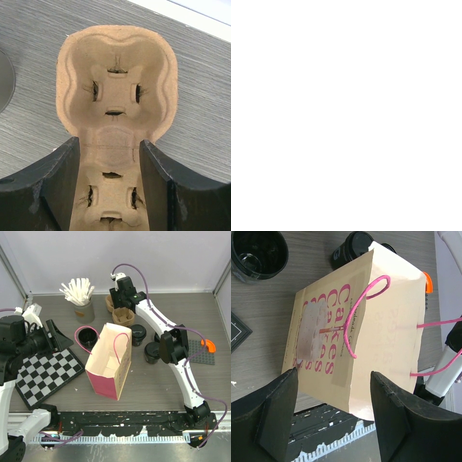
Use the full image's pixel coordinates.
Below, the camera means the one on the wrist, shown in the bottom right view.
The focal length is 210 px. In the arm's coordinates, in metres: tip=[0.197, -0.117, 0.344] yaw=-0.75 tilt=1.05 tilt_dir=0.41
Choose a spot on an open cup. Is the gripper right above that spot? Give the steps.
Open cup: at (258, 253)
Spot straight below the gripper: (242, 362)
Gap right in the picture ≈ 0.016 m
Gap up in the picture ≈ 0.213 m
Picture right, in the arm's axes = (cos(yaw), sin(yaw)) = (cos(-0.75), sin(-0.75)) = (0.732, -0.682)
Picture up, in the arm's axes = (-sin(yaw), cos(yaw)) = (0.682, 0.732)
Move = gap right × picture right + gap up × picture up = 0.016 × (0.732, -0.682) + 0.213 × (0.682, 0.732) = (0.157, 0.145) m
Target = tip + move = (0.197, -0.117) + (0.157, 0.145) = (0.354, 0.028) m
Length of the move = √(0.157² + 0.145²) = 0.214 m
Lined up (within 0.02 m)? 0.214 ≥ 0.02, so no
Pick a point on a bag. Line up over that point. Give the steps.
Bag: at (363, 322)
Spot straight below the gripper: (242, 362)
Gap right in the picture ≈ 0.086 m
Gap up in the picture ≈ 0.053 m
Picture right, in the arm's axes = (cos(yaw), sin(yaw)) = (cos(-0.75), sin(-0.75)) = (0.732, -0.682)
Picture up, in the arm's axes = (-sin(yaw), cos(yaw)) = (0.682, 0.732)
Move = gap right × picture right + gap up × picture up = 0.086 × (0.732, -0.682) + 0.053 × (0.682, 0.732) = (0.099, -0.020) m
Target = tip + move = (0.197, -0.117) + (0.099, -0.020) = (0.296, -0.137) m
Length of the move = √(0.099² + (-0.020)²) = 0.101 m
Lined up before moving (within 0.02 m)? 0.101 ≥ 0.02, so no
